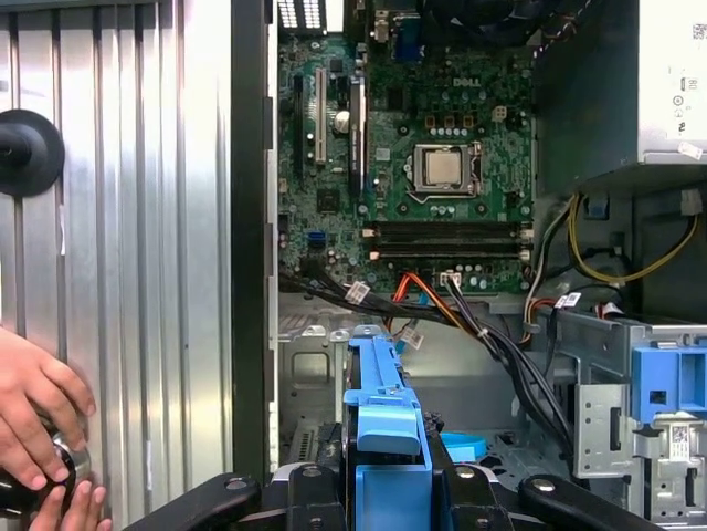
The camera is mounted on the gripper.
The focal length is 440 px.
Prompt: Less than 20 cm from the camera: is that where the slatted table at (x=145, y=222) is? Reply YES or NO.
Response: NO.

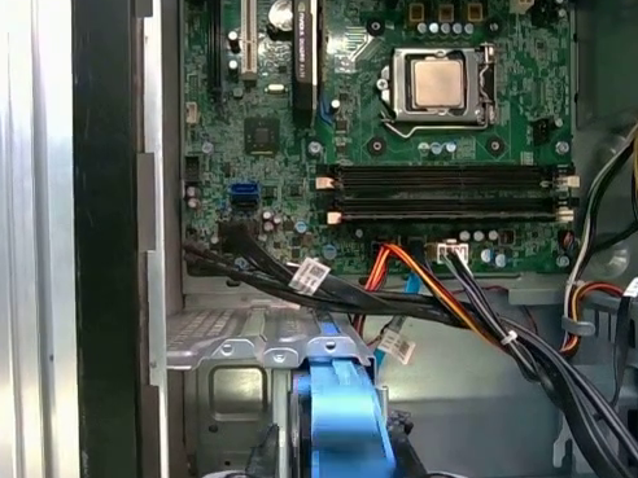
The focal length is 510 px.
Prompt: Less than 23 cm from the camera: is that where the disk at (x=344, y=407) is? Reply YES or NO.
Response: YES.

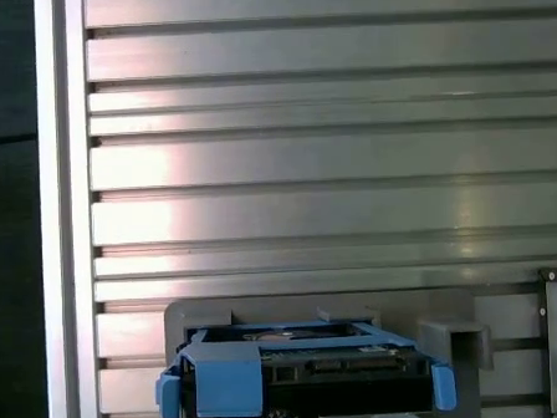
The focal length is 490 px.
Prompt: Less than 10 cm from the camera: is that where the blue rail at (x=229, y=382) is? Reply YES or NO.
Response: NO.

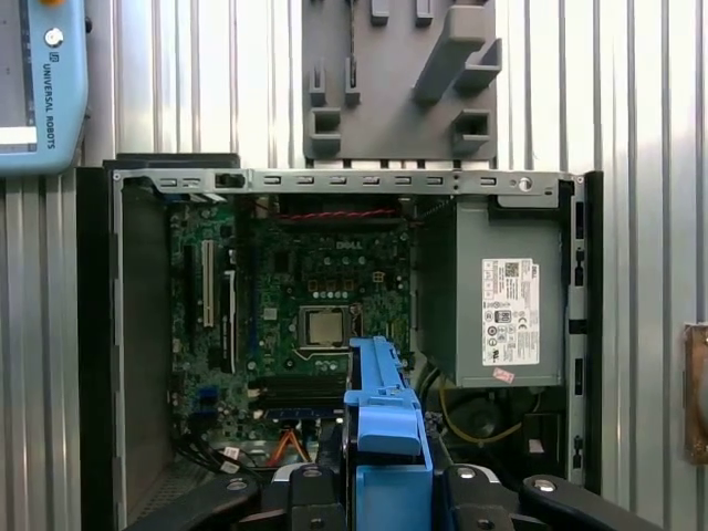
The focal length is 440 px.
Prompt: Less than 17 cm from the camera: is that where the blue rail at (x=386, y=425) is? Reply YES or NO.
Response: YES.

